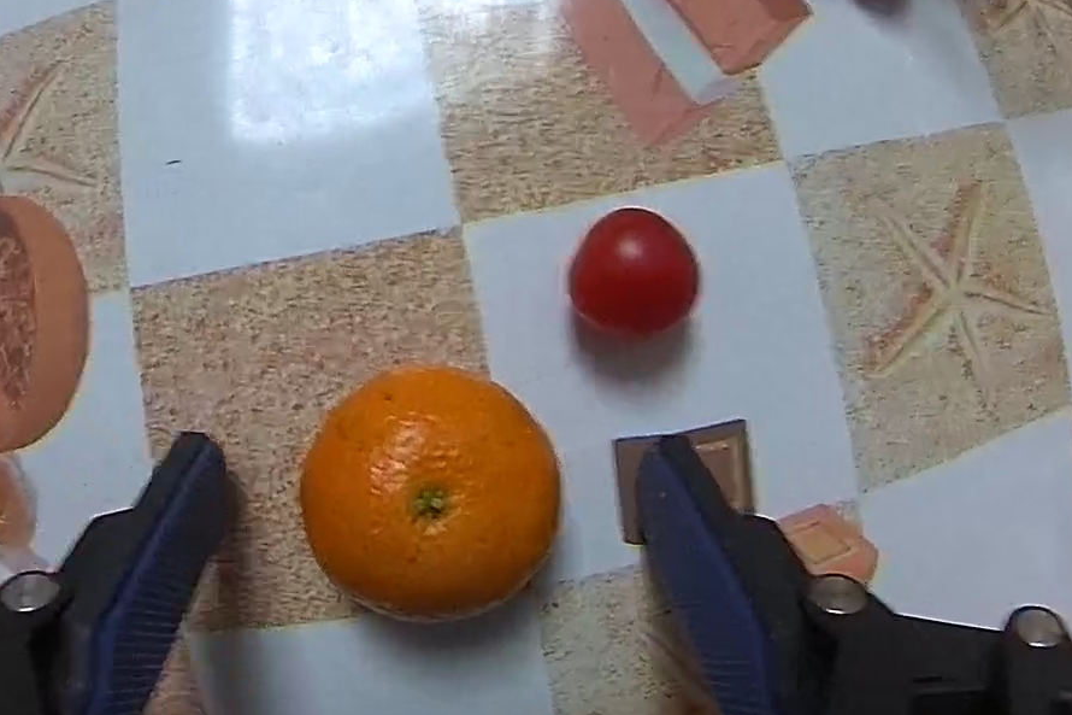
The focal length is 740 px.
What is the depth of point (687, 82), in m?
0.136
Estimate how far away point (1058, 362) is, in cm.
11.8
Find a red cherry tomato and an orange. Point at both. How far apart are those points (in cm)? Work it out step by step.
Red cherry tomato: pixel (632, 271), depth ≈ 11.3 cm
Orange: pixel (431, 484), depth ≈ 9.5 cm
Gap across the image ≈ 4.2 cm
Depth gap = 11.3 − 9.5 = 1.8 cm
Straight-line distance = √(gap across the image² + depth gap²) = √(4.2² + 1.8²) = 4.6 cm
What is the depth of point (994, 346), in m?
0.120
